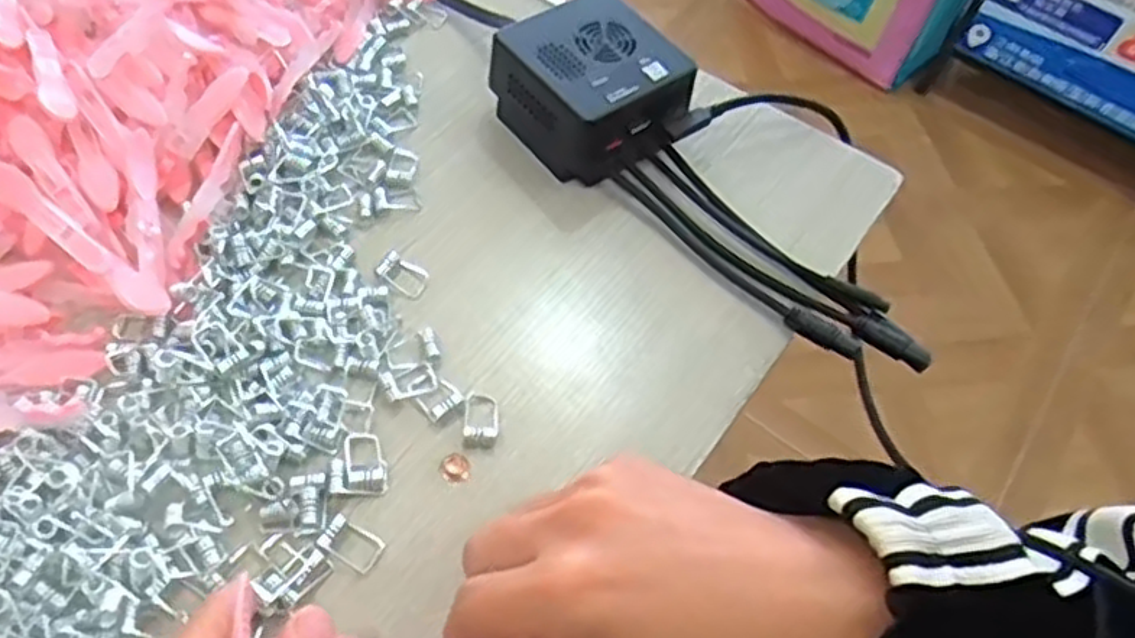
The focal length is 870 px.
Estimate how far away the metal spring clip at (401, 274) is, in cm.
39.6
